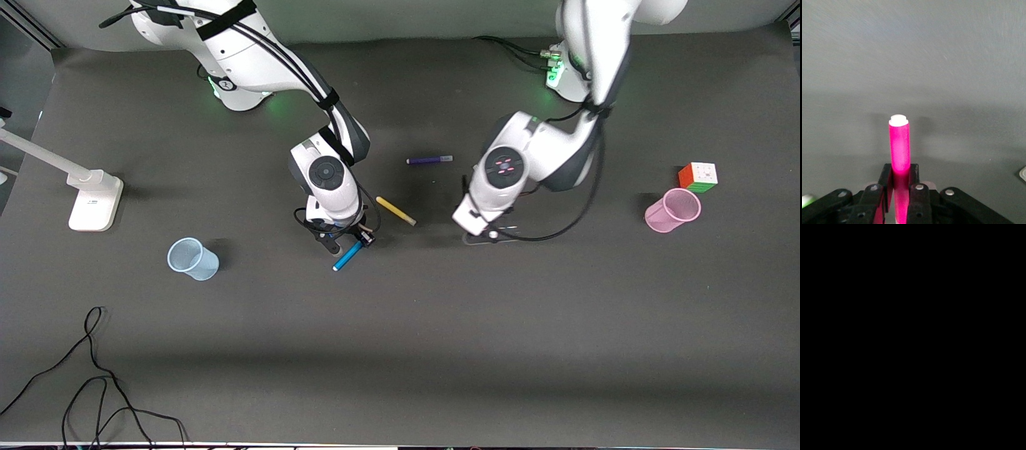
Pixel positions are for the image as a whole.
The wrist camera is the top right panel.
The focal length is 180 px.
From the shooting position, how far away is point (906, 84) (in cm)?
16.6

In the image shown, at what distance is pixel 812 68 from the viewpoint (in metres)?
0.164

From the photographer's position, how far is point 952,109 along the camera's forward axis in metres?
0.171

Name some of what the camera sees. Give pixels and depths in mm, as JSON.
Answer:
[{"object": "pink marker", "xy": [900, 147], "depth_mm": 127}]

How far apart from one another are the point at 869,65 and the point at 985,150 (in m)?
0.138

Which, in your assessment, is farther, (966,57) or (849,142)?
(849,142)

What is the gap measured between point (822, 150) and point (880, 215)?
112 mm

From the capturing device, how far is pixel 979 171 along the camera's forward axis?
187mm

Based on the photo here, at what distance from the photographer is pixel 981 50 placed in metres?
0.158

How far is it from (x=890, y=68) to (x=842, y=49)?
0.046 metres

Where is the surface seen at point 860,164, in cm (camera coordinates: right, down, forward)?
(-5.6, 5.5, 18.8)

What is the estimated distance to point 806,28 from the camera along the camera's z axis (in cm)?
15.6

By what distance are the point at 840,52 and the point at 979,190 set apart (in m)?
0.195

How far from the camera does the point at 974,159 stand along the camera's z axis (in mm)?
184

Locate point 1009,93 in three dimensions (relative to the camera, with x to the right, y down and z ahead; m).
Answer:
(0.088, -0.017, 0.167)

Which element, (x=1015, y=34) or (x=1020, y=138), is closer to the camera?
(x=1015, y=34)

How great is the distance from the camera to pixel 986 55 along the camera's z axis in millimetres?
159
